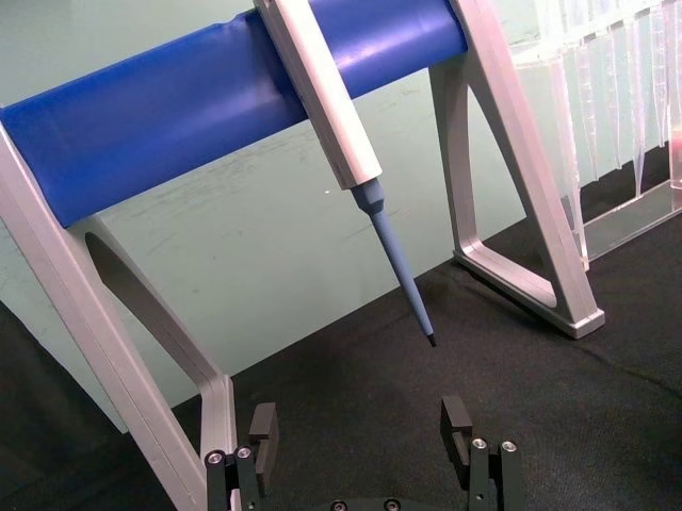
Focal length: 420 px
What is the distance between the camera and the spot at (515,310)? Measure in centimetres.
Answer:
Approx. 34.2 centimetres
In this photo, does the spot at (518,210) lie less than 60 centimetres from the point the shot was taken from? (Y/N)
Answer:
N
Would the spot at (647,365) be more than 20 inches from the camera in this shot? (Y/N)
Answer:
N
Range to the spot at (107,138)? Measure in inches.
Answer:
Approx. 9.0 inches
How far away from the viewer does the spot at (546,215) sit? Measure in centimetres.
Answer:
Approx. 27.4 centimetres
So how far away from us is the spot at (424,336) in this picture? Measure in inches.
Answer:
Approx. 14.0 inches
